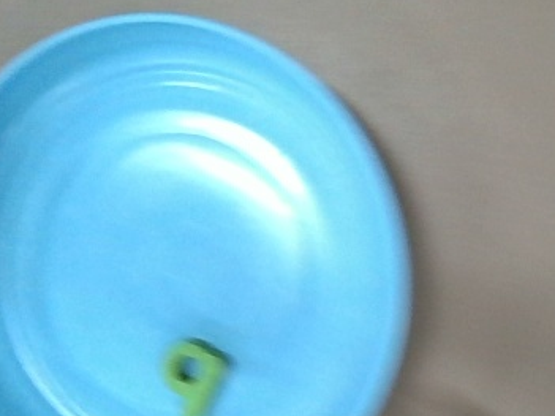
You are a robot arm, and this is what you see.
Pixel x=497, y=103 vs pixel x=103, y=394: is the first one farther from the camera? Reply YES or NO.
=> NO
Pixel x=79, y=116 vs pixel x=342, y=239: is the first one farther from the camera? Reply YES or NO.
=> YES
Pixel x=30, y=339 vs pixel x=517, y=141: is the first one farther from the camera? Reply YES or NO.
=> YES
If I'm looking through this camera, how far away is pixel x=509, y=328? Use mm.
=> 221
